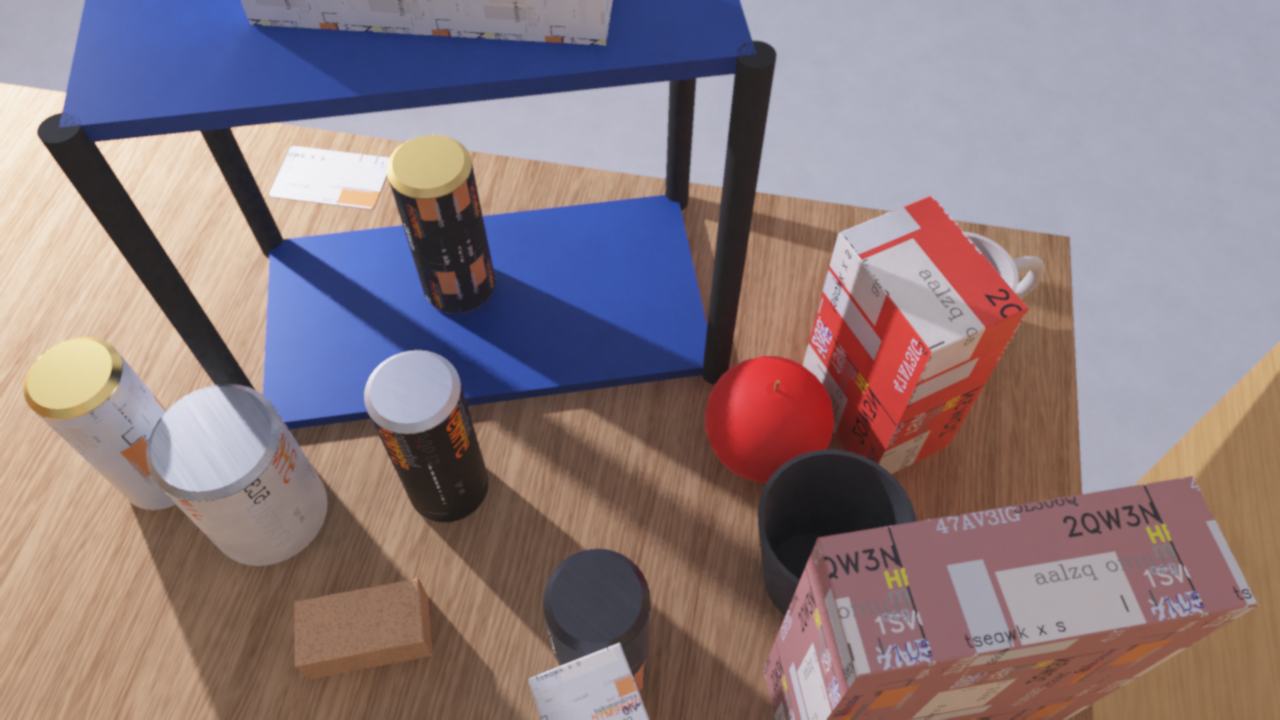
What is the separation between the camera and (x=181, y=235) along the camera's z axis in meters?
0.778

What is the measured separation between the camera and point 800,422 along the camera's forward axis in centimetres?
61.4

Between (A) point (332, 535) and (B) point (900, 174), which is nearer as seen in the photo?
(A) point (332, 535)

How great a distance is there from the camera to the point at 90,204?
47.1cm

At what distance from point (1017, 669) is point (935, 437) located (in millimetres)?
234

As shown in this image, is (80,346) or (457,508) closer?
(80,346)

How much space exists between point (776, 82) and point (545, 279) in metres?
1.485

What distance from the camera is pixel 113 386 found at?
0.556 metres

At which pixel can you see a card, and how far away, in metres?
(331,177), 0.808 metres

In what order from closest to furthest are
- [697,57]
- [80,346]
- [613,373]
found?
[697,57] < [80,346] < [613,373]

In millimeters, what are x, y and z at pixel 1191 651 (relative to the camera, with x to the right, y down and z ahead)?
(508, 268, 922)

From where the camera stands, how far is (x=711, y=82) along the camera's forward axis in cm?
208.8

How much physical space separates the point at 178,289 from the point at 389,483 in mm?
195

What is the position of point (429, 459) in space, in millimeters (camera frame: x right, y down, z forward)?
(-120, 57, 571)

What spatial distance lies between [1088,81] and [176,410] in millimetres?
2033

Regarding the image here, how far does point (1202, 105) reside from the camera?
205.8cm

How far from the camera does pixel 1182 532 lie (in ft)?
1.393

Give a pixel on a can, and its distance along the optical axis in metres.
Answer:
[100, 413], 0.555 metres

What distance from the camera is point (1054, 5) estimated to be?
2.218 meters
